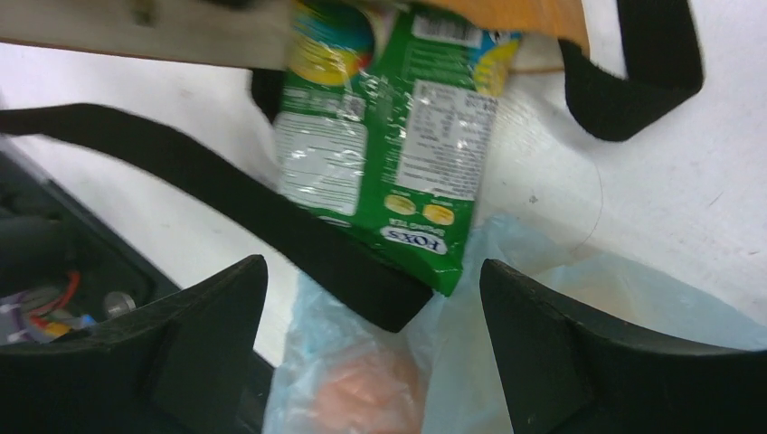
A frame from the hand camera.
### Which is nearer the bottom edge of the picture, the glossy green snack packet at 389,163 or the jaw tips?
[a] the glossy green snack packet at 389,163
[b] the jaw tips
[b] the jaw tips

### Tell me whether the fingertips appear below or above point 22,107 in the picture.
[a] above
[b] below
[b] below

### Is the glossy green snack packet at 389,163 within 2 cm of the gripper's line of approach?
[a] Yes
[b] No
[b] No

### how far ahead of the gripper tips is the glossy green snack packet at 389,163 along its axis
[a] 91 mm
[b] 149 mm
[a] 91 mm

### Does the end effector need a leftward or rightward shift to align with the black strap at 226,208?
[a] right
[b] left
[b] left

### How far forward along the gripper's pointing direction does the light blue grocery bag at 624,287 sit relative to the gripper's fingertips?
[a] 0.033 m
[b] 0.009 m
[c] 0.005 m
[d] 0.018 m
[a] 0.033 m

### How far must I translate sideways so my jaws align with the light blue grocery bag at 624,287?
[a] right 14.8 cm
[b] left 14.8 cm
[a] right 14.8 cm

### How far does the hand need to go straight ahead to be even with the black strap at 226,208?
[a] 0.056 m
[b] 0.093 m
[b] 0.093 m

